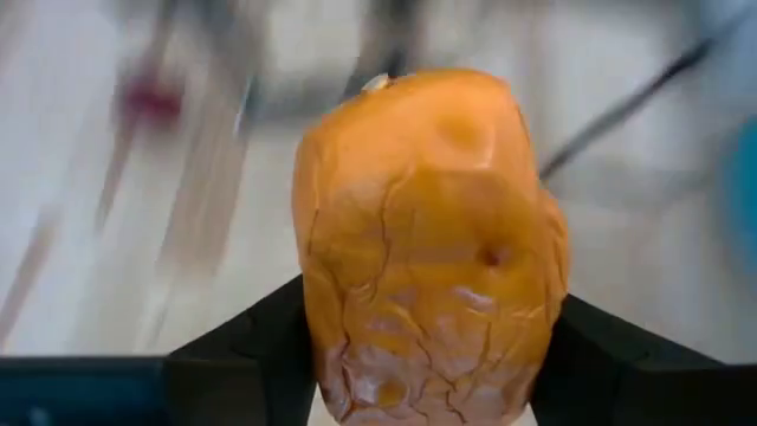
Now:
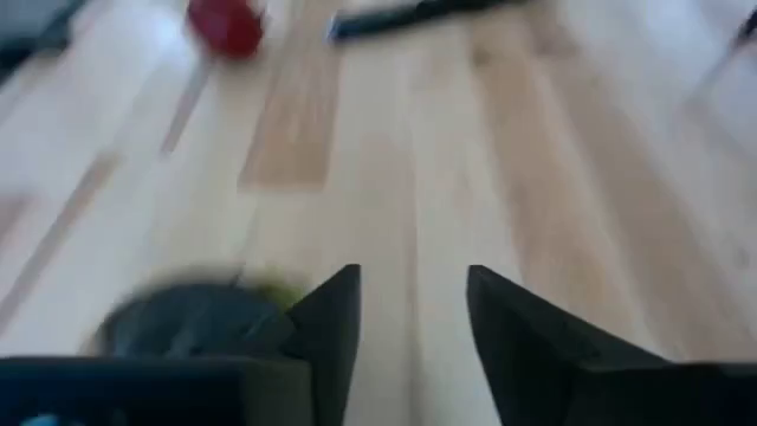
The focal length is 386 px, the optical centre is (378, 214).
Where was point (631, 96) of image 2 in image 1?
hidden
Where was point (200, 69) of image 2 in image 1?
[124, 122]
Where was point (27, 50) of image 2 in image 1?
out of view
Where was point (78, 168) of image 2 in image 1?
[21, 223]
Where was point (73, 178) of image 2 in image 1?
[18, 233]
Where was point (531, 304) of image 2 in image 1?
on the gripper
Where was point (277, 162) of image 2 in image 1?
[185, 242]
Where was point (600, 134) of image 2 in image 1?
hidden
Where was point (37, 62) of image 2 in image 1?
out of view
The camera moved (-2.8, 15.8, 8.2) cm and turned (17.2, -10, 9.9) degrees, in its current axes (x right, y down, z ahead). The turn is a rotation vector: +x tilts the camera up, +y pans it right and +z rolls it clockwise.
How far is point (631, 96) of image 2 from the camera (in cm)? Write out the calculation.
In image 1: hidden, so can't triangulate
Estimated depth ≈ 23.0 cm
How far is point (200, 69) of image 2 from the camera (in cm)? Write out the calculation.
In image 1: (124, 122)
Lens distortion: small
Without the rotation = (124, 122) rotated by (-17.2, 10, -9.9) degrees = (212, 277)
Parallax in y = 277 - 69 = 208 px
Pixels from centre = 277 - 214 = 63 px
Depth = (focal length * move down - pixels from centre * move ahead) / parallax = (386 * 15.8 - 63 * 8.2) / 208 = (6098.8 - 516.6) / 208 = 5582.2 / 208 = 26.8 cm
